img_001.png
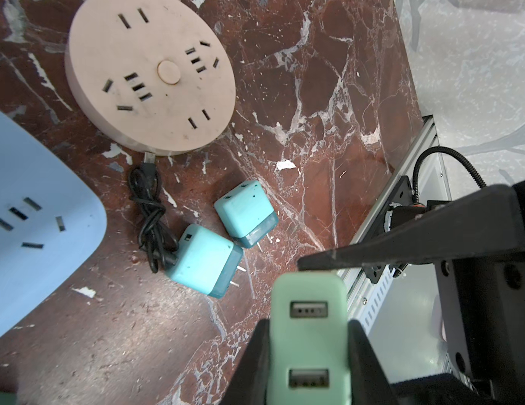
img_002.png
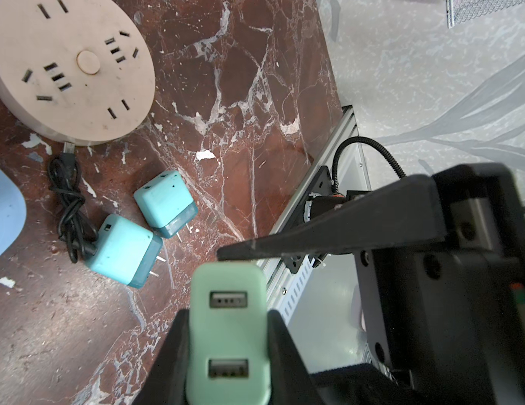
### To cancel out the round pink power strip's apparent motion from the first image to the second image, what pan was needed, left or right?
left

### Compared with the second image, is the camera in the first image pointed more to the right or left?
left

